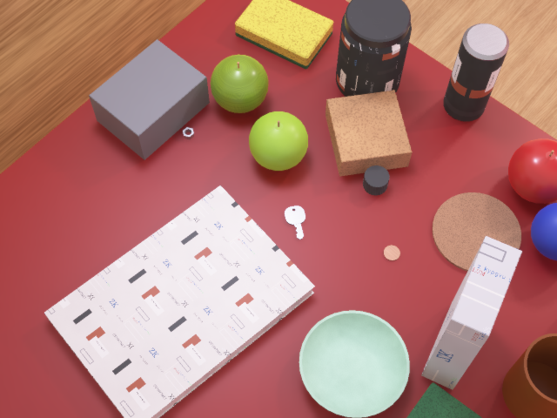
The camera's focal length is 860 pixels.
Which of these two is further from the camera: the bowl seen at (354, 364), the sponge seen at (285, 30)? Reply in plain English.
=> In this photo, of the bowl seen at (354, 364) and the sponge seen at (285, 30), the more distant one is the sponge.
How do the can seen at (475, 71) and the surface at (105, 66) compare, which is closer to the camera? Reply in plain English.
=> The nearer to the camera, of the can seen at (475, 71) and the surface at (105, 66), is the can seen at (475, 71).
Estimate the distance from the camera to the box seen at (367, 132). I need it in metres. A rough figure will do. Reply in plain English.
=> The box seen at (367, 132) sits 1.03 m from the camera.
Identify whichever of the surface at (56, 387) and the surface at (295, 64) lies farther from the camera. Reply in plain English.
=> Out of the surface at (56, 387) and the surface at (295, 64), the one further from the camera is the surface at (295, 64).
